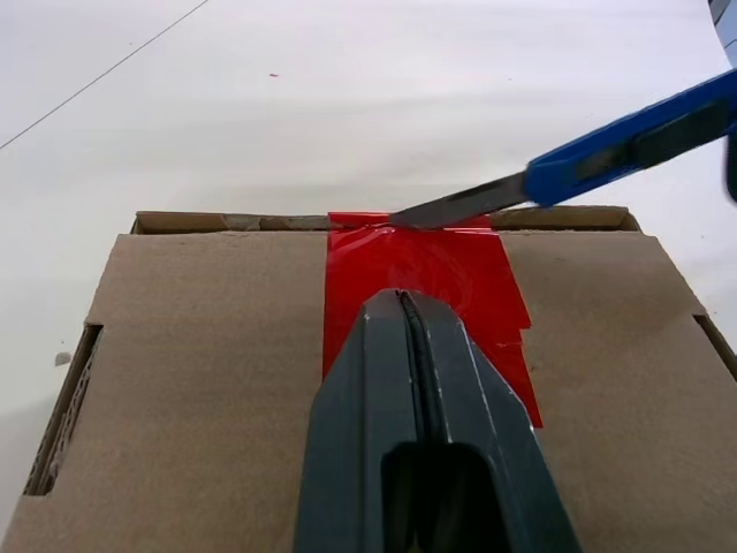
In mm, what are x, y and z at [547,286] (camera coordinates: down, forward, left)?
(2, 119, -47)

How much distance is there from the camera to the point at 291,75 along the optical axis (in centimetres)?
26.9

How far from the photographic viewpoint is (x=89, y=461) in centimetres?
8.4

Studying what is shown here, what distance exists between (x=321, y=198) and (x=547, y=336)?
122 millimetres

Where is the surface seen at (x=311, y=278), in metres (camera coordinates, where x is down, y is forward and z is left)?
(0.000, 0.114, 0.014)

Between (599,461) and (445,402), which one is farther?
(599,461)

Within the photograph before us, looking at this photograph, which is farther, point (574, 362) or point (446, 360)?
point (574, 362)

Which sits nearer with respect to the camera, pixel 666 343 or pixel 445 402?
pixel 445 402

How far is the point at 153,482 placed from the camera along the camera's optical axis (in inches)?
3.24

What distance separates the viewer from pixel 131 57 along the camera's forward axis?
0.28 meters

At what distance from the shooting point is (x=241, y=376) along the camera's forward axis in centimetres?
9.7

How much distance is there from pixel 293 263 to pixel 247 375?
0.106 feet

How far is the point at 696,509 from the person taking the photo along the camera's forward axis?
8.5cm

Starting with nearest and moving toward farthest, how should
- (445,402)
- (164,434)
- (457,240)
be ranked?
(445,402) → (164,434) → (457,240)

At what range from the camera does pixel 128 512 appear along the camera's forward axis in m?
0.08

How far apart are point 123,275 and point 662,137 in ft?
0.44

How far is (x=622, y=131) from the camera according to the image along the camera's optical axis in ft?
0.36

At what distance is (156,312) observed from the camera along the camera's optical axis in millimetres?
105

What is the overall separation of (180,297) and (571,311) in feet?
0.32

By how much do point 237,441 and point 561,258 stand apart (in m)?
0.09

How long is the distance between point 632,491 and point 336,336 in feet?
0.22

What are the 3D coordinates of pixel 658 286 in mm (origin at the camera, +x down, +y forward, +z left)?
(2, 119, -77)

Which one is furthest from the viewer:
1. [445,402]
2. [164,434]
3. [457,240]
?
[457,240]
